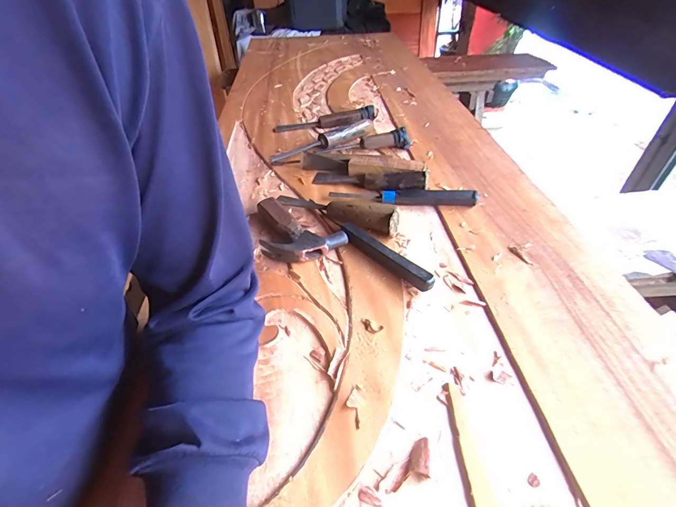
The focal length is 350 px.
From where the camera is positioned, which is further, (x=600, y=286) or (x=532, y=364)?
(x=600, y=286)

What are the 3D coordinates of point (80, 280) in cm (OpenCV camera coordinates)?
(-14.7, 1.6, 20.0)

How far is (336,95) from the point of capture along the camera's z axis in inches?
35.58

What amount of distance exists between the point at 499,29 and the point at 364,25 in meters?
1.37

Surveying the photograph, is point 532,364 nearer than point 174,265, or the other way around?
point 174,265

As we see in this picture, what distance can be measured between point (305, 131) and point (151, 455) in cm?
65.0

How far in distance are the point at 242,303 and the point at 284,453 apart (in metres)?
0.14

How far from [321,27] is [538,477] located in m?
1.61

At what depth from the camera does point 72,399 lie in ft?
0.80

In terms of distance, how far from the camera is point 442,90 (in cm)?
87.3

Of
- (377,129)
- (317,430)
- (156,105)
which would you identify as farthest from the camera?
(377,129)

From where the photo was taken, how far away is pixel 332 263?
0.47m

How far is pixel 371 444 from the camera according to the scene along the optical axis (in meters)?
0.30

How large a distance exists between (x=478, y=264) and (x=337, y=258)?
0.19 metres

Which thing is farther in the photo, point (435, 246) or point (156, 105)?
point (435, 246)

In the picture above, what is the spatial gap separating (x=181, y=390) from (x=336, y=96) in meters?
0.83

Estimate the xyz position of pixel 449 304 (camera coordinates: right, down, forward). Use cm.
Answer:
(13.3, 6.1, 41.6)

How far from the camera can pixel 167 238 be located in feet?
0.81

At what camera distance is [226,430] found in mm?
243

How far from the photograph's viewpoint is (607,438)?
0.30m

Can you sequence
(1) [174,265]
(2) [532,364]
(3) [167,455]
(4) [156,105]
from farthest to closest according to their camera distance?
(2) [532,364] → (1) [174,265] → (3) [167,455] → (4) [156,105]

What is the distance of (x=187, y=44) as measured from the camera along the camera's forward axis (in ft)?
0.68

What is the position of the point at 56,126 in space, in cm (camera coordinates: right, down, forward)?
(-12.7, -5.7, 15.9)
